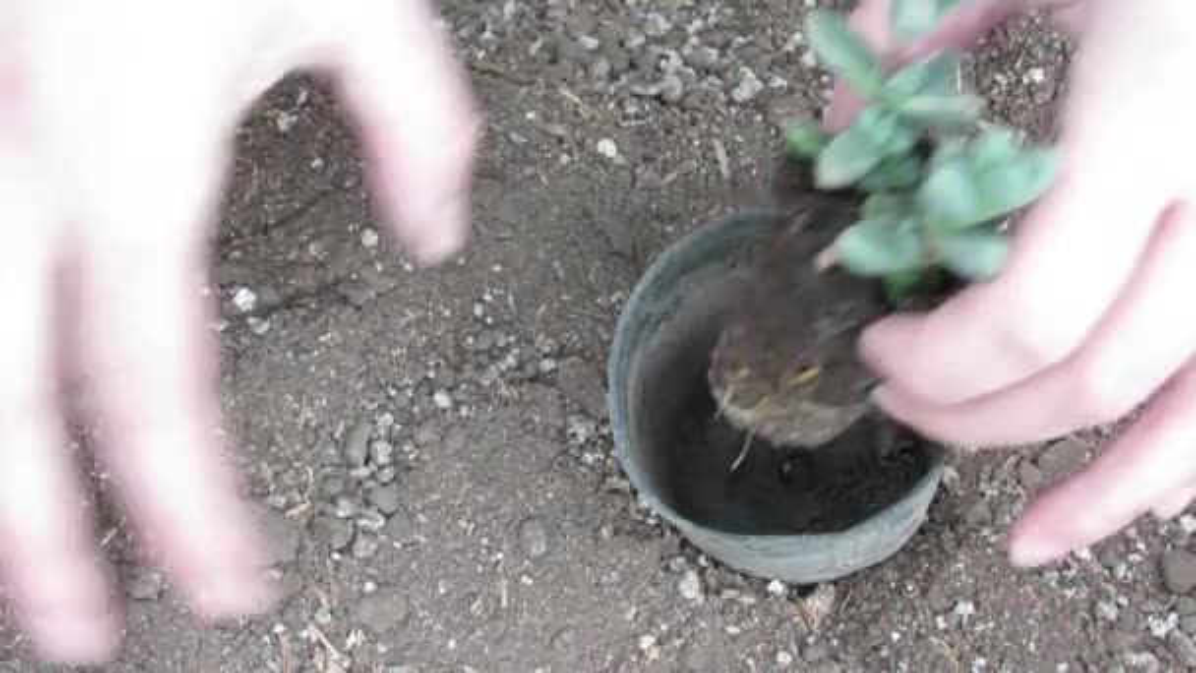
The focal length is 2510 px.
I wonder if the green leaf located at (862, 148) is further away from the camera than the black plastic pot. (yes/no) No.
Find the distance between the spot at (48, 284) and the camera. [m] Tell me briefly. The spot at (48, 284) appears at a camera distance of 0.510m.
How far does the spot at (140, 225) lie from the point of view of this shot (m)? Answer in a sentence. Seen from the camera, the spot at (140, 225) lies at a depth of 0.511m.
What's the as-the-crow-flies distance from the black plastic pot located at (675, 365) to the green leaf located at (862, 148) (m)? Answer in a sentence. The direct distance between the black plastic pot located at (675, 365) and the green leaf located at (862, 148) works out to 0.199m.
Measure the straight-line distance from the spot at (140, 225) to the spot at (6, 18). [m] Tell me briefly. The spot at (140, 225) and the spot at (6, 18) are 0.057m apart.
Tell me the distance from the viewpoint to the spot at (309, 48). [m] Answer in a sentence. The spot at (309, 48) has a depth from the camera of 0.542m.
